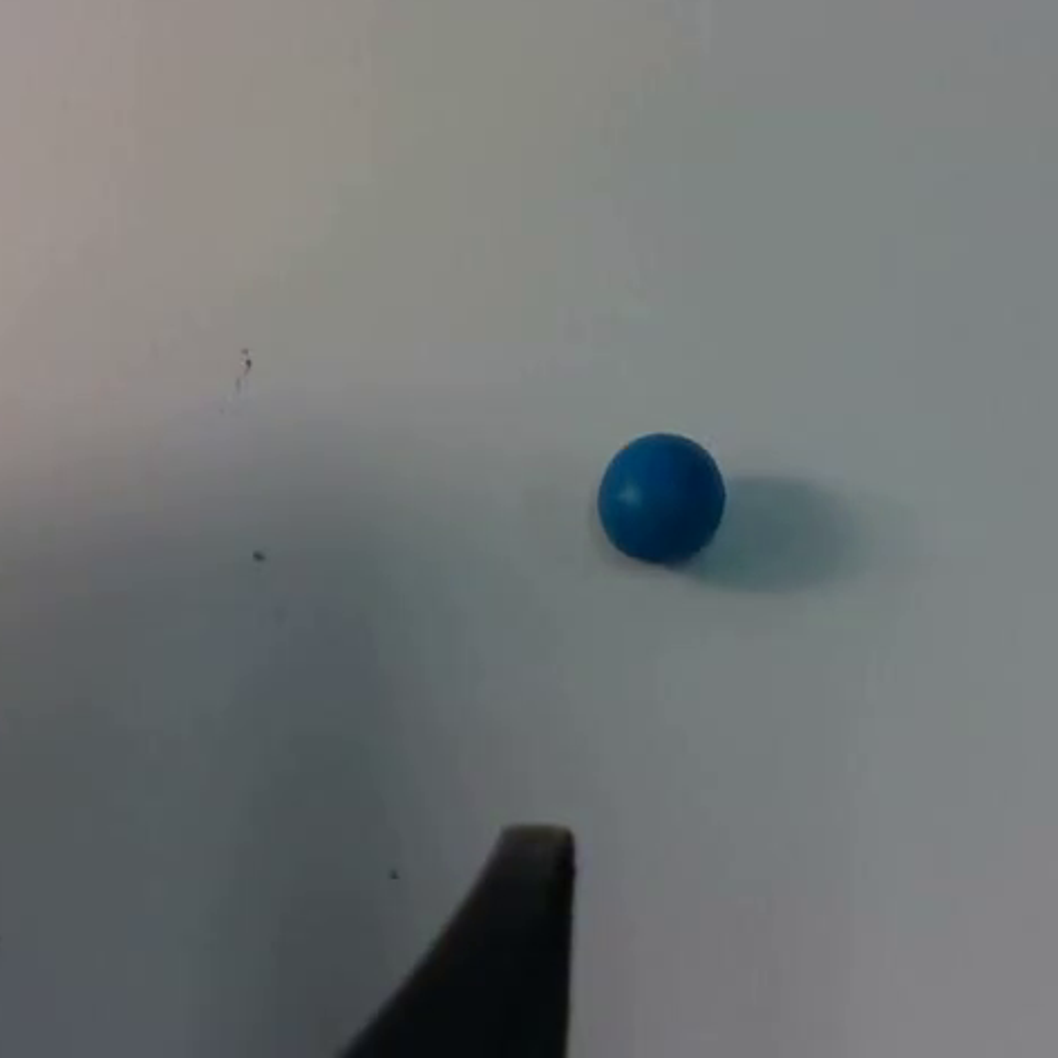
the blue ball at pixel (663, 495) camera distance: 44.3 centimeters.
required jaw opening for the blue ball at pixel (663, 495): 4.2 centimeters.
